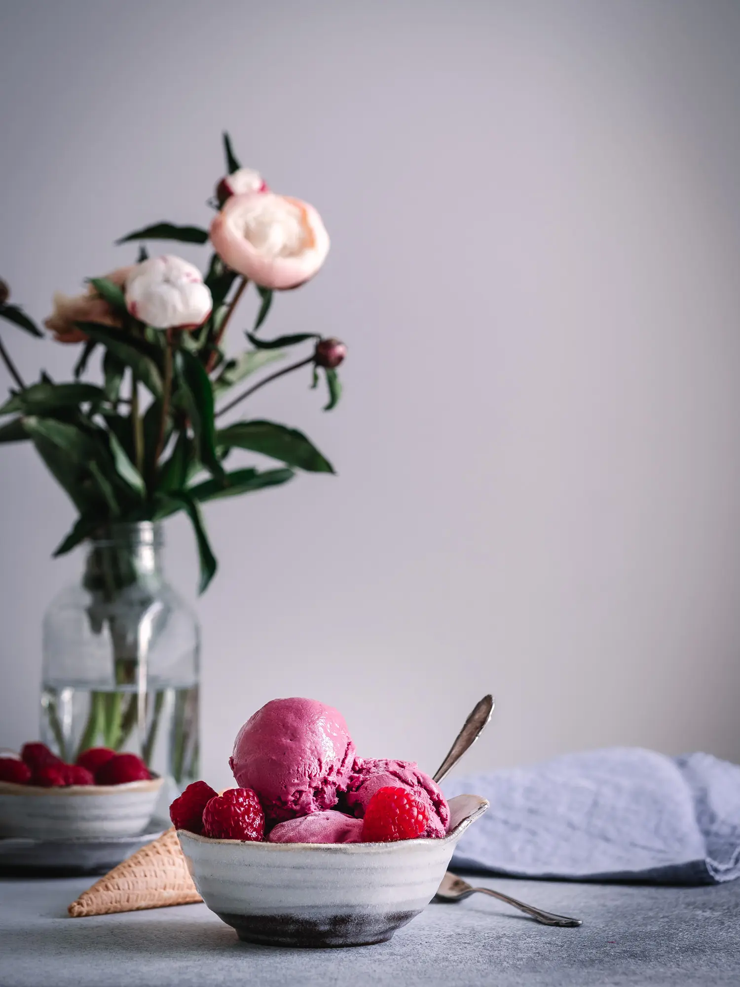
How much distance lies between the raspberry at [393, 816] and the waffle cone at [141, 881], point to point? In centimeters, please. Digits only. 15.4
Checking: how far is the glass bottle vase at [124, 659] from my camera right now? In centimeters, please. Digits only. 91.5
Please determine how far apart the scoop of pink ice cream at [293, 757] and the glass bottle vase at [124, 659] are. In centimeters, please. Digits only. 28.3
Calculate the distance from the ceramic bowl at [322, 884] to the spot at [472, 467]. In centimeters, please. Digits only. 67.1
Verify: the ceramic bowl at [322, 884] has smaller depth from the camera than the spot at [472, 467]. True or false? true
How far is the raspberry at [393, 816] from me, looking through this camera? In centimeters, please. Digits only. 62.3
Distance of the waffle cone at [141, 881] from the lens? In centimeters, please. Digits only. 71.8
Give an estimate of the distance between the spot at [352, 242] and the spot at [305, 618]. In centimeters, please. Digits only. 29.2
